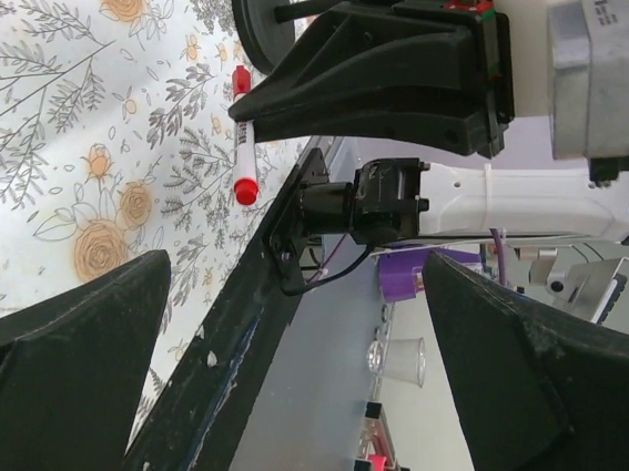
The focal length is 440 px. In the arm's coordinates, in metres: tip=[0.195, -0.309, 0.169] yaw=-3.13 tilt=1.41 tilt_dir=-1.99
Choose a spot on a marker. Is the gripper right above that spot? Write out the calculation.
Marker: at (246, 188)
Where the gripper would land: (7, 273)
Offset right in the image ~ 0.013 m
Offset up in the image ~ 0.033 m
Image right, in the arm's axes = (cos(yaw), sin(yaw)) = (cos(-3.13), sin(-3.13)) = (-1.000, -0.012)
Image up, in the arm's axes = (-sin(yaw), cos(yaw)) = (0.012, -1.000)
Move = offset right * image right + offset up * image up = 0.013 * (-1.000, -0.012) + 0.033 * (0.012, -1.000) = (-0.013, -0.033) m
Goal = tip + move = (0.195, -0.309) + (-0.013, -0.033) = (0.182, -0.342) m
Length of the move = sqrt((-0.013)**2 + (-0.033)**2) = 0.035 m
Lined up (within 0.02 m)? 0.035 >= 0.02, so no
